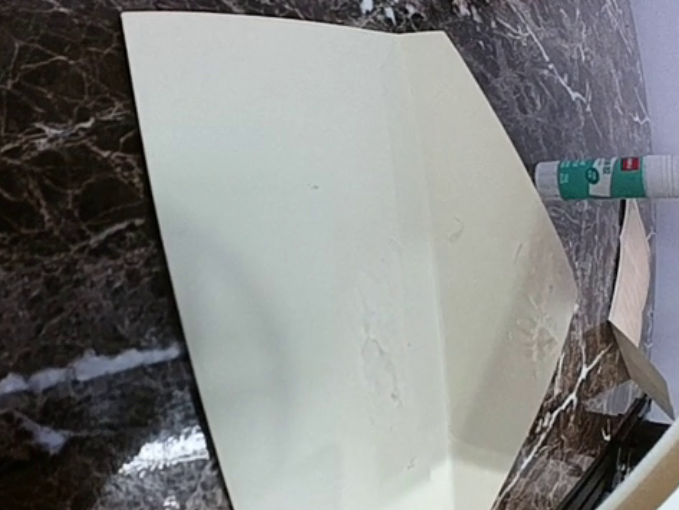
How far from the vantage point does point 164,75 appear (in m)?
0.110

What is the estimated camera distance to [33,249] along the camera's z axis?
90 mm

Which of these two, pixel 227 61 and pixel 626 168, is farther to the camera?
pixel 626 168

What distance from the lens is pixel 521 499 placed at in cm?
28.1

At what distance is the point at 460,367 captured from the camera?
20.8 cm

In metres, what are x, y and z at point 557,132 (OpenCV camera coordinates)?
(0.148, -0.084, 0.307)

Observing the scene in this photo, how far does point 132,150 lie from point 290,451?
96mm

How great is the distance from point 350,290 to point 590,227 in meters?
0.286

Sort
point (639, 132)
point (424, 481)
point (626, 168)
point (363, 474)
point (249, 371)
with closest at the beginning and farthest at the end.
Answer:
point (249, 371) → point (363, 474) → point (424, 481) → point (626, 168) → point (639, 132)

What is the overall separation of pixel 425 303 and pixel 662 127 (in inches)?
29.12

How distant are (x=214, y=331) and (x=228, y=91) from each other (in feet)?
0.207

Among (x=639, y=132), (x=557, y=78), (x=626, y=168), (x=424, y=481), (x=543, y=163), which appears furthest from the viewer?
(x=639, y=132)

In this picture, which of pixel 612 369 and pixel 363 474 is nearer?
pixel 363 474

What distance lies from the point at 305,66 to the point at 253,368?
0.296 feet

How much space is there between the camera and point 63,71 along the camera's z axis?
93 mm

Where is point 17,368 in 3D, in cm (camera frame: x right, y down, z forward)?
(-6.7, 2.3, 8.6)

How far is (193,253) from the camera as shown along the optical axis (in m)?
0.117

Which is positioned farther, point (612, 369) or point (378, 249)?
point (612, 369)

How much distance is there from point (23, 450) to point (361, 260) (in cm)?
11.4

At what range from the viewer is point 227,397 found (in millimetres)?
124

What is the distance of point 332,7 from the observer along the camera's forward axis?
0.154 meters

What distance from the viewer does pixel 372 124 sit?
0.542 ft

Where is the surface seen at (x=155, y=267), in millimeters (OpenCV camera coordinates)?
(-43, 3, 111)
